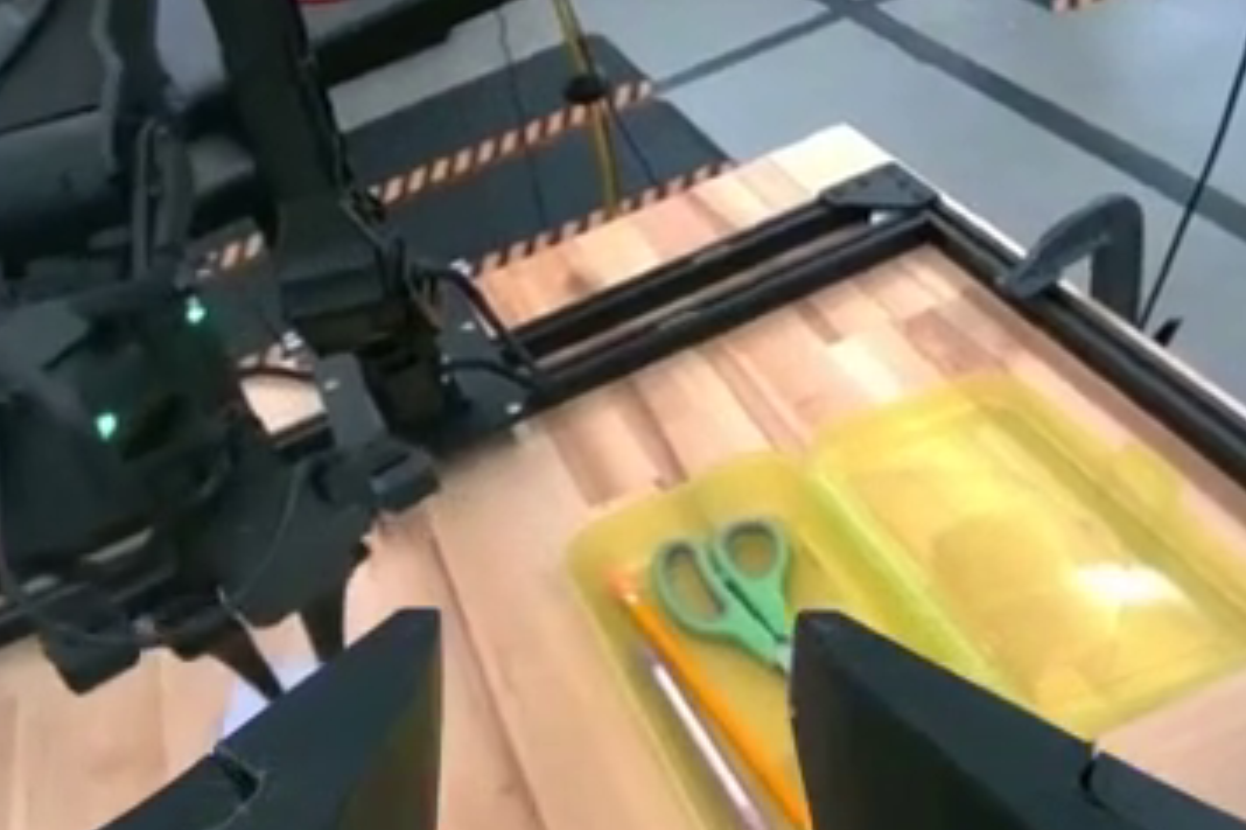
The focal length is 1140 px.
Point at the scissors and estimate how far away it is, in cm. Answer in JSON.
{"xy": [715, 576], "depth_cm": 60.5}
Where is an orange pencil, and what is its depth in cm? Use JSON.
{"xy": [652, 625], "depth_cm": 59.7}
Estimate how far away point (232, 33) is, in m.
0.576
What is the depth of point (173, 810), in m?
0.066
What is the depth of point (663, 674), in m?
0.578
